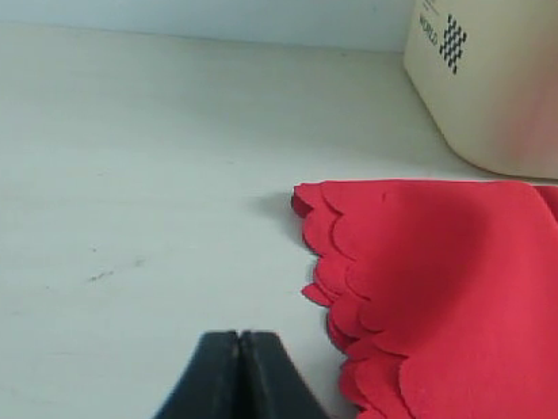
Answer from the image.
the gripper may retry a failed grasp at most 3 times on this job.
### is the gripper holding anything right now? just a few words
no, it's empty

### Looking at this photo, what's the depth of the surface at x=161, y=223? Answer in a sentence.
Along the camera's viewing axis, the surface at x=161, y=223 is 414 millimetres out.

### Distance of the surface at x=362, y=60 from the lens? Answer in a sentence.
The camera's distance to the surface at x=362, y=60 comes out to 664 millimetres.

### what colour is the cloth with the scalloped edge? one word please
red

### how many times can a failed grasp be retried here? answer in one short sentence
a failed grasp can be retried at most 3 times.

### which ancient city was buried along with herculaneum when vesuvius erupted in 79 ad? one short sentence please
the city of pompeii was buried in that eruption.

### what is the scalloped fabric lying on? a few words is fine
a pale tabletop

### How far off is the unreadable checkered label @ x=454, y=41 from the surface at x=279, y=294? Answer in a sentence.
The Euclidean distance from the surface at x=279, y=294 to the unreadable checkered label @ x=454, y=41 measures 274 millimetres.

